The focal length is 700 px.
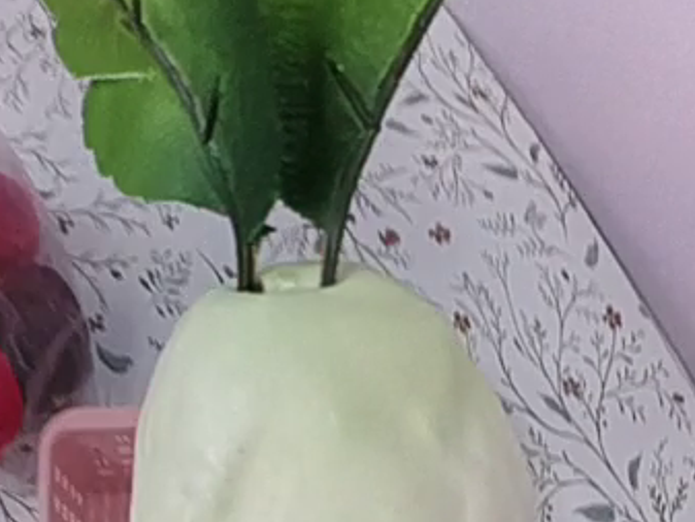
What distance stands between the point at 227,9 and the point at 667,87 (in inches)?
18.46

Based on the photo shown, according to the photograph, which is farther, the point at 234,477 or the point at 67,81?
the point at 67,81

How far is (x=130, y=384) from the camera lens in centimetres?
40.8

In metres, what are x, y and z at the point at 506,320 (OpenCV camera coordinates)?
(0.112, 0.041, 0.484)

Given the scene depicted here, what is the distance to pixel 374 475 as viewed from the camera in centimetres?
7.0

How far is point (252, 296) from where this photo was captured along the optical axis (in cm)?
8.2

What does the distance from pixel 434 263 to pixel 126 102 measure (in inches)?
16.48

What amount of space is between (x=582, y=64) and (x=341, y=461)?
1.785 feet

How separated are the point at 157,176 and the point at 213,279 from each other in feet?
1.21

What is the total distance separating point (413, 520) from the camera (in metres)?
0.07

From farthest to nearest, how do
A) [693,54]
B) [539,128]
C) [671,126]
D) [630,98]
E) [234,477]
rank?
[539,128]
[630,98]
[671,126]
[693,54]
[234,477]

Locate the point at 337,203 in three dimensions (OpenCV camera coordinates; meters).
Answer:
(-0.001, -0.008, 0.091)

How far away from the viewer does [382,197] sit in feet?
1.72

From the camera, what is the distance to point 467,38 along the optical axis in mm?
659

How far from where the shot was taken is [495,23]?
0.63 meters

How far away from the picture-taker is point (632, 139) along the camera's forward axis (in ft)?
1.70

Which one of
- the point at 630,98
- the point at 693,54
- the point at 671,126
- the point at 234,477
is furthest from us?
the point at 630,98

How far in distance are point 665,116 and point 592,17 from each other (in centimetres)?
10.3

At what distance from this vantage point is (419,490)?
0.234ft

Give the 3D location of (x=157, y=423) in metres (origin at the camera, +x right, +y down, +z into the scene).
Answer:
(-0.022, 0.019, 0.078)

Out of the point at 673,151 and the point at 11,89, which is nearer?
the point at 673,151

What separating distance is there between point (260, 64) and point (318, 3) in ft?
0.04

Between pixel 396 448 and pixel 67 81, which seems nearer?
pixel 396 448
